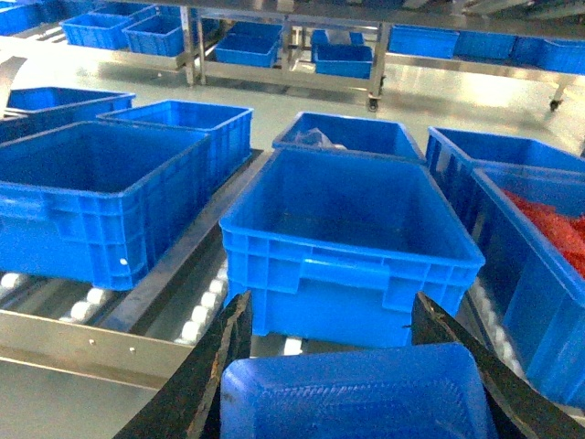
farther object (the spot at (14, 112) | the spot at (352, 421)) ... The spot at (14, 112).
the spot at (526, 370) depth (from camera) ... 49.7 cm.
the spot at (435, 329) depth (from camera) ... 7.5 cm.
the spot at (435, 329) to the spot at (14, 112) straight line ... 116.2 cm.
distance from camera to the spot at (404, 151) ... 100.8 cm.
